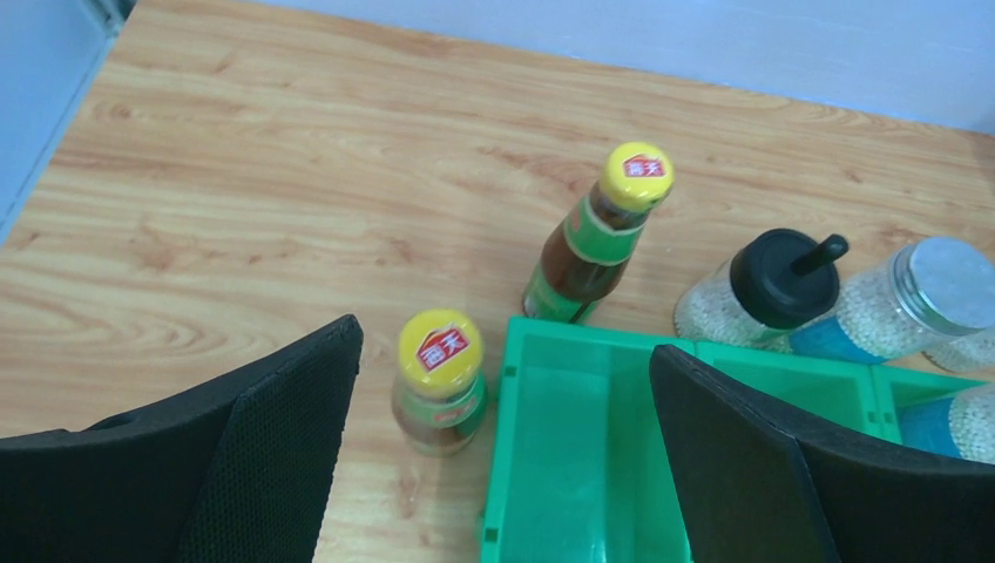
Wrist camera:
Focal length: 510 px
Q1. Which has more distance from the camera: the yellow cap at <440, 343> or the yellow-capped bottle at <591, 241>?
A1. The yellow-capped bottle.

